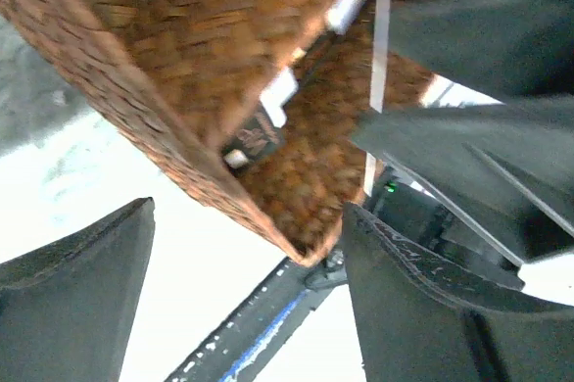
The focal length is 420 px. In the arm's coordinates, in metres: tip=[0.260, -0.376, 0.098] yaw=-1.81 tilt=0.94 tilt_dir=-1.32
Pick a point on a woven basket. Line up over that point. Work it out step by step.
Woven basket: pixel (168, 10)
Spot straight below the gripper: (233, 201)
Error right in the image ≈ 0.016 m (measured parallel to the ground, though from here the point appears left of the landing spot)
Error up in the image ≈ 0.060 m
Image right, in the arm's axes = (cos(yaw), sin(yaw)) = (cos(-1.81), sin(-1.81)) = (-0.237, -0.972)
Image up, in the arm's axes = (-sin(yaw), cos(yaw)) = (0.972, -0.237)
Move = error right × image right + error up × image up = 0.016 × (-0.237, -0.972) + 0.060 × (0.972, -0.237) = (0.055, -0.030) m
Goal = tip + move = (0.260, -0.376) + (0.055, -0.030) = (0.315, -0.406) m
Distance to move = √(0.055² + (-0.030)²) = 0.063 m
Lined up before the move (within 0.02 m)? 0.063 ≥ 0.02, so no
